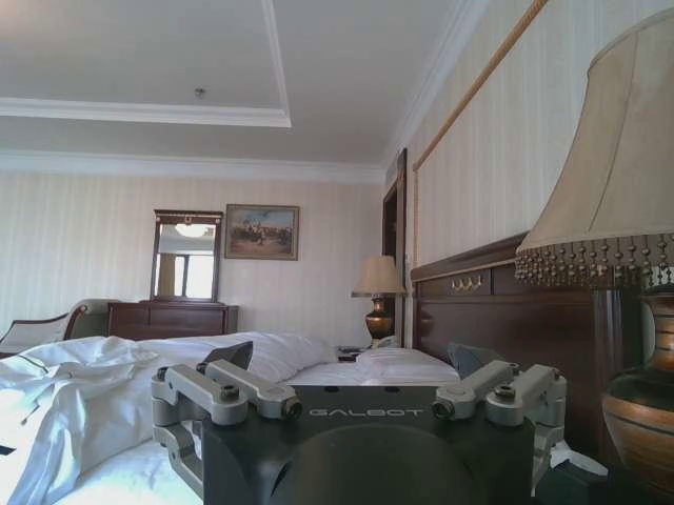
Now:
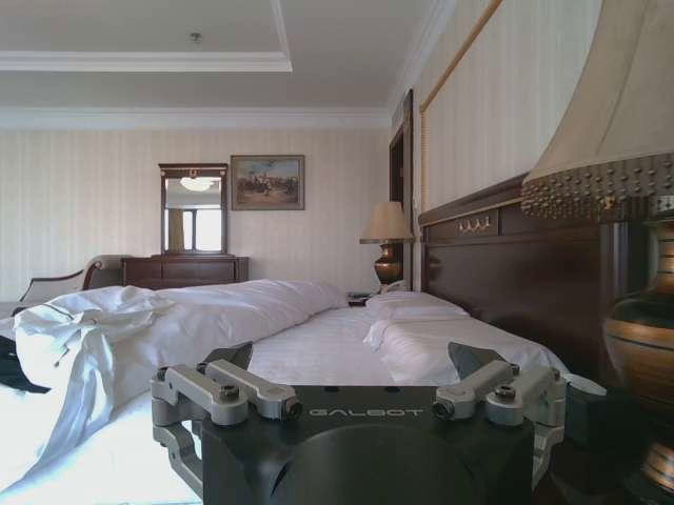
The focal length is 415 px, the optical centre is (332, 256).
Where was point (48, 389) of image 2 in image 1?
[12, 450]
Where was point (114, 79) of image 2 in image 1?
[117, 127]
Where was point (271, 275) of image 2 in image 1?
[260, 326]
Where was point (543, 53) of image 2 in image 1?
[531, 122]
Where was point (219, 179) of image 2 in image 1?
[214, 227]
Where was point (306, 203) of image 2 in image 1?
[299, 254]
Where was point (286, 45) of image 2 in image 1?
[286, 103]
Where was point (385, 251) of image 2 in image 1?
[377, 306]
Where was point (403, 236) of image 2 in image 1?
[395, 290]
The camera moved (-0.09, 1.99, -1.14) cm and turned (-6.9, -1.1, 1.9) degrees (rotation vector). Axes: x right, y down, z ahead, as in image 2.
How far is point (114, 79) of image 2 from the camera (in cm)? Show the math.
Same point in image 1: (117, 127)
Lens distortion: small
Corrected for the turn = (117, 127) rotated by (6.9, 1.1, -1.9) degrees = (112, 79)
Shift in x = 112 - 114 = -2 px, too small to triangulate
Depth by eye ≈ 354.2 cm
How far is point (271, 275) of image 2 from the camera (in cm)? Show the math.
Same point in image 1: (260, 326)
Lens distortion: small
Corrected for the turn = (260, 326) rotated by (6.9, 1.1, -1.9) degrees = (271, 277)
Shift in y = 277 - 275 = 2 px, too small to triangulate
Depth by eye ≈ 431.0 cm
